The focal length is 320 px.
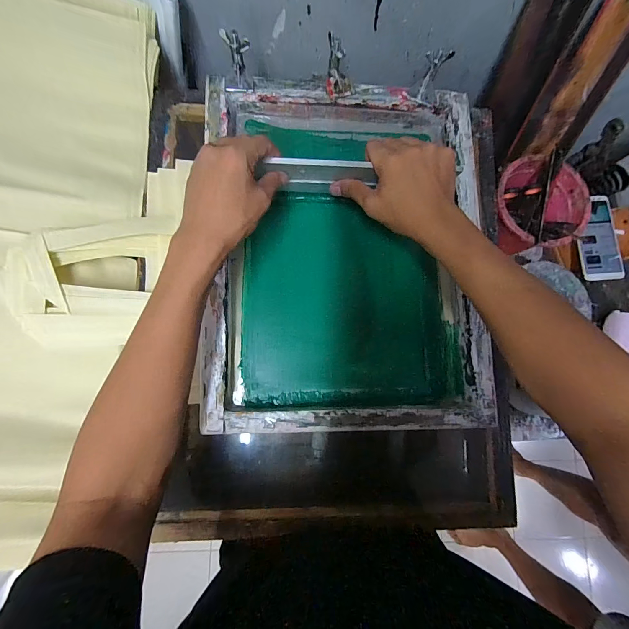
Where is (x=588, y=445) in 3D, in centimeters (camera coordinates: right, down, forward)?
(20.5, 9.8, 23.8)

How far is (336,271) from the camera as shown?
1.450 ft

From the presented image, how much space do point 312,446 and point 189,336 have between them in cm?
29.6

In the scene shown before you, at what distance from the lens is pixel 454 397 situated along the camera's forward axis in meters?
0.422

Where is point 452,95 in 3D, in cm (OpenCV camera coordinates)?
(19.0, -30.2, 43.9)

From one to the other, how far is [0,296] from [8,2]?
355 mm

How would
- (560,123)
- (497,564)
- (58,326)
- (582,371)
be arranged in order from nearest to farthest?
(582,371), (58,326), (560,123), (497,564)

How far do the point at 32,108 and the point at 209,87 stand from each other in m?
0.232

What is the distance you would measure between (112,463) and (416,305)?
37.3 cm

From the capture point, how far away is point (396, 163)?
0.326 meters

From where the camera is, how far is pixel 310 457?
0.481 m

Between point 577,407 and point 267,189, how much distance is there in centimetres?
33.2

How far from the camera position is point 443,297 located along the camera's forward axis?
43.7 centimetres

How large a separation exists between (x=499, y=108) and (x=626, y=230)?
0.358 metres

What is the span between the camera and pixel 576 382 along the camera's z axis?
0.249m

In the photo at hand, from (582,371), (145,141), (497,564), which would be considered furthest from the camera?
(497,564)

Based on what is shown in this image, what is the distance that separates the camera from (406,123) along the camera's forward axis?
1.521ft

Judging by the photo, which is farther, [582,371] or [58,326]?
[58,326]

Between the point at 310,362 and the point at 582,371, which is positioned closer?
the point at 582,371

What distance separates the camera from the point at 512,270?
292 mm

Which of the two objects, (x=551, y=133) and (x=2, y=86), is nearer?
(x=2, y=86)

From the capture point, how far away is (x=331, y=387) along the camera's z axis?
0.414 m

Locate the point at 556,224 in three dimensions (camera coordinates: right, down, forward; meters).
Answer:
(0.406, -0.150, 0.533)
